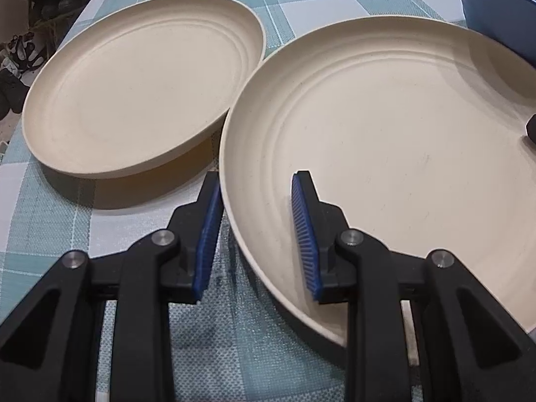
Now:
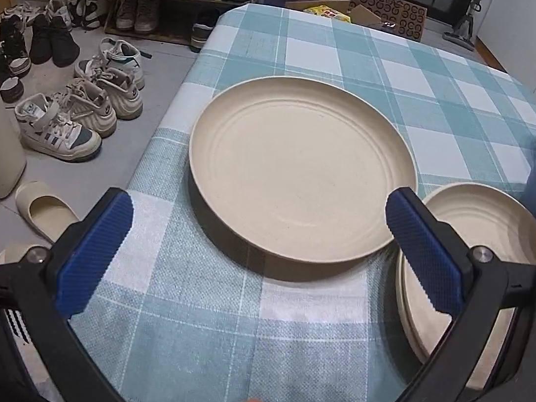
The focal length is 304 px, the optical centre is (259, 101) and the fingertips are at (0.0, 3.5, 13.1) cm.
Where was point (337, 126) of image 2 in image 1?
[187, 32]
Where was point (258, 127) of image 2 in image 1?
[101, 67]
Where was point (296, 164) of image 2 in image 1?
[136, 84]
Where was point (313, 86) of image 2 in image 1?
[154, 5]
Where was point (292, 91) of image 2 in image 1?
[136, 20]
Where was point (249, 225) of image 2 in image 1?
[79, 159]
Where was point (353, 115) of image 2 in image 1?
[202, 14]
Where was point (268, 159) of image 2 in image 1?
[108, 91]
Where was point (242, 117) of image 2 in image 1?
[86, 64]
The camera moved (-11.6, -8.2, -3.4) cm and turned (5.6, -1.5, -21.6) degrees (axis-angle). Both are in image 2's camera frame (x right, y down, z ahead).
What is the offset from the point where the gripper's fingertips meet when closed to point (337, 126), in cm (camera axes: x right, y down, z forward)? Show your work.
In image 1: (187, 32)
Lens distortion: small
Corrected for the turn = (187, 32) rotated by (-5.6, 1.5, 21.6) degrees = (221, 43)
Parallax in x = 221 − 337 = -116 px
Pixels from centre = 221 − 259 = -38 px
Depth = (focal length × move right − pixels from centre × move ahead) ÷ parallax = (304 × (-11.6) − (-38) × (-3.4)) ÷ (-116) = (-3526.4 − 129.2) ÷ (-116) = -3655.6 ÷ (-116) = 31.5 cm
Right of the camera ≈ 8.3 cm
Down from the camera ≈ 2.6 cm
Offset = (right, down, depth) − fingertips = (8.3, 2.6, 31.5) − (0.0, 3.5, 13.1) = (8.3, -0.9, 18.4) cm
Would closing now pinch that exact spot? no
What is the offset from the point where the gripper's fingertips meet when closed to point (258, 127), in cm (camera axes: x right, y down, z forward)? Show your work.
In image 1: (101, 67)
Lens distortion: too large to triangulate
Depth by eye ≈ 28.6 cm
Right of the camera = (x − centre x) × depth ÷ focal length = (258 − 259) × 28.6 ÷ 304 = -0.1 cm
Down from the camera = (y − centre y) × depth ÷ focal length = (127 − 101) × 28.6 ÷ 304 = 2.4 cm
Offset = (right, down, depth) − fingertips = (-0.1, 2.4, 28.6) − (0.0, 3.5, 13.1) = (-0.1, -1.1, 15.5) cm
Would closing now pinch that exact spot? no
